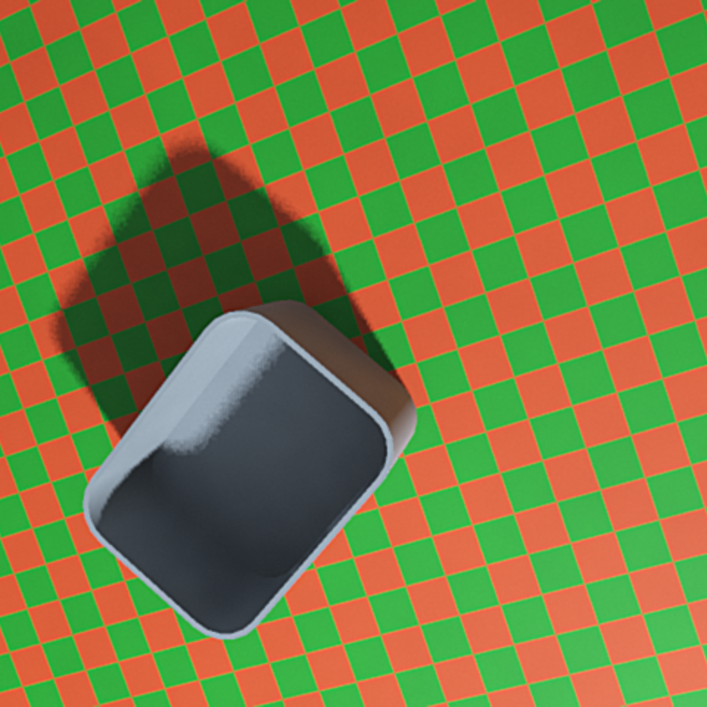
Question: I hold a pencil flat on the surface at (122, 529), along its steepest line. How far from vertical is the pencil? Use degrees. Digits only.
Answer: 0

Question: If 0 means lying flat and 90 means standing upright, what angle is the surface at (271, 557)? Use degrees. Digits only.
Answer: 0

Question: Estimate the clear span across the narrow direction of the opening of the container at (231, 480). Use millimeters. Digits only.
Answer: 58

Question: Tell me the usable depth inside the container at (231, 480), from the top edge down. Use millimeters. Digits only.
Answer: 41

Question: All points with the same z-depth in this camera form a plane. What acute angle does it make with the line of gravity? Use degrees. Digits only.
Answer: 76

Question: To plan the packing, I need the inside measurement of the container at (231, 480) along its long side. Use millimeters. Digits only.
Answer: 78

